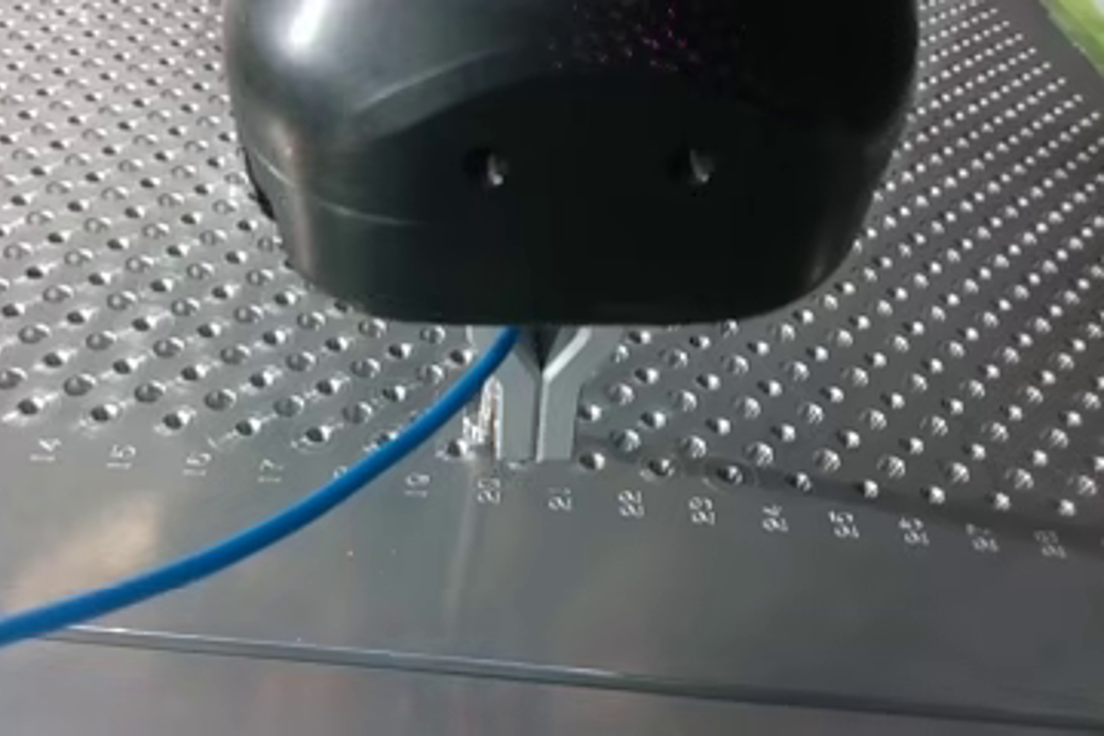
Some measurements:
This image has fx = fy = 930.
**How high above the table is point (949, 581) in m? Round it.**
around 0.00 m

